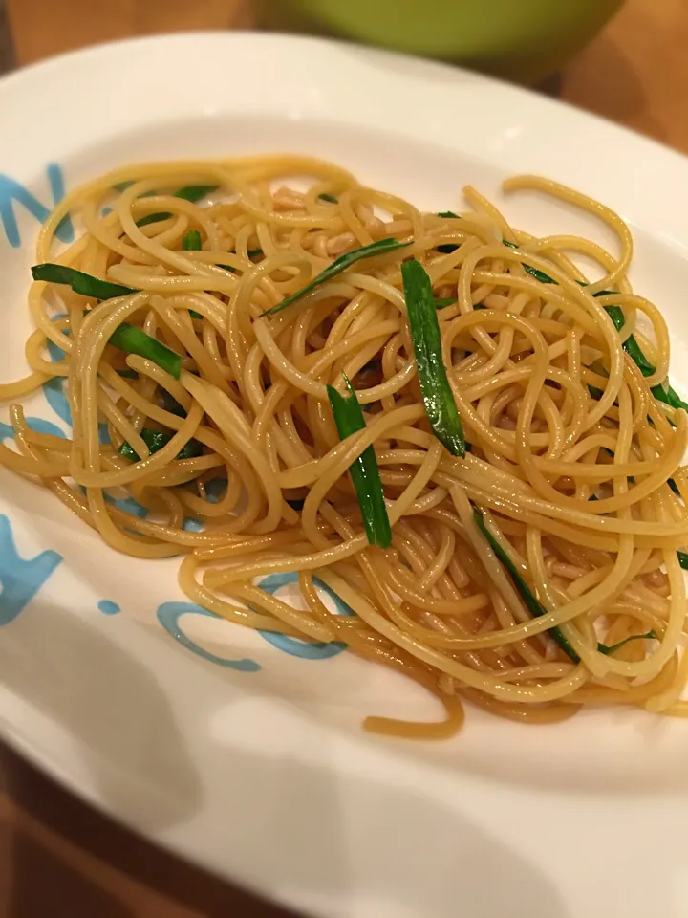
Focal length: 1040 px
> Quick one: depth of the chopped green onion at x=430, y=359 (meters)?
Depth: 0.226 m.
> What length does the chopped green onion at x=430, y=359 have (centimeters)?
Roughly 4.3 cm at its longest.
